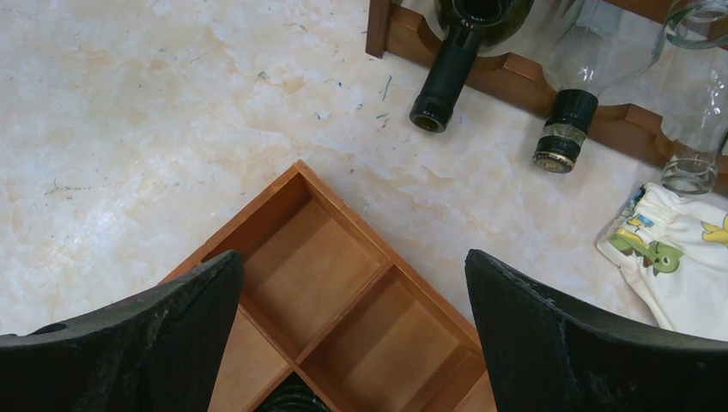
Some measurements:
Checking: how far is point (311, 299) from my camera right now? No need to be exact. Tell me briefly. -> The range from the camera to point (311, 299) is 26 cm.
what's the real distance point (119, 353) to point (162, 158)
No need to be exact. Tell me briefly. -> Straight-line distance, point (119, 353) to point (162, 158): 25 cm.
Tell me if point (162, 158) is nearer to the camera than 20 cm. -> nope
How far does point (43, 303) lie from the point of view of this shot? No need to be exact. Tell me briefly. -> Looking through the camera, point (43, 303) is about 25 cm away.
